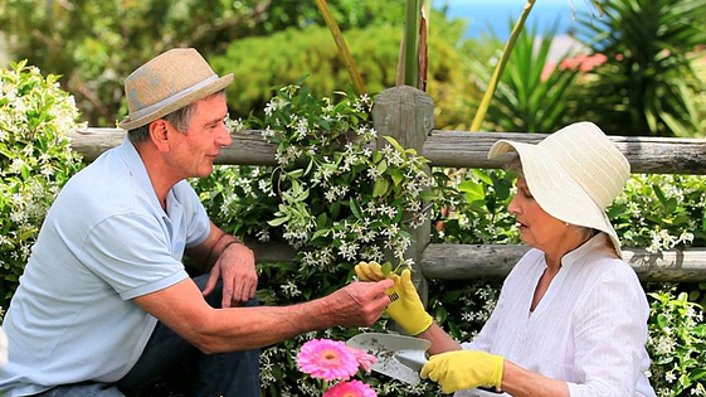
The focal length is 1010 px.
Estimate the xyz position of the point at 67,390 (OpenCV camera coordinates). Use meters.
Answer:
(-0.69, 0.46, 2.42)

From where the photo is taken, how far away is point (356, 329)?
3.14 meters

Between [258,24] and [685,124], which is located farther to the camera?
[258,24]

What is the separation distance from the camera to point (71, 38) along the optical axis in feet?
33.1

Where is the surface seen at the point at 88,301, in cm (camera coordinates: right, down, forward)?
(-64, 25, 244)

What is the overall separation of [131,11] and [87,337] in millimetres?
8200

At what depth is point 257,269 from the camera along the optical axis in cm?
311

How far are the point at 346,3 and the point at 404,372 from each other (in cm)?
782

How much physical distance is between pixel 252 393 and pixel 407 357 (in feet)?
1.72

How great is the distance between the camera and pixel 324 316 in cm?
247

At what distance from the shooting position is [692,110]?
813 centimetres

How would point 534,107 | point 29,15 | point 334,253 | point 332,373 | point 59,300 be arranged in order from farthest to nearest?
point 29,15 > point 534,107 > point 334,253 > point 59,300 > point 332,373

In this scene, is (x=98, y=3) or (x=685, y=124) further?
(x=98, y=3)

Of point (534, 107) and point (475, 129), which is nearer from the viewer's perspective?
point (475, 129)

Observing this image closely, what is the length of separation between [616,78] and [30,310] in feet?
21.8

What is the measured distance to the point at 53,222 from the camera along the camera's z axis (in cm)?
245

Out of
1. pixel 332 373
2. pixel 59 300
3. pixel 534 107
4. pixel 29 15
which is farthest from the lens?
pixel 29 15

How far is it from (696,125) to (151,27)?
5303 millimetres

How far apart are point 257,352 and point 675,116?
21.0 ft

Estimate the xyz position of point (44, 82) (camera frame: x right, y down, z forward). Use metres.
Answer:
(-1.05, -0.39, 3.43)

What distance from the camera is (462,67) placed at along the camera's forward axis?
28.9 ft

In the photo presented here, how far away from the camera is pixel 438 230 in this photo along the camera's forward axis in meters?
3.45

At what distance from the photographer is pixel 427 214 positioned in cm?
320
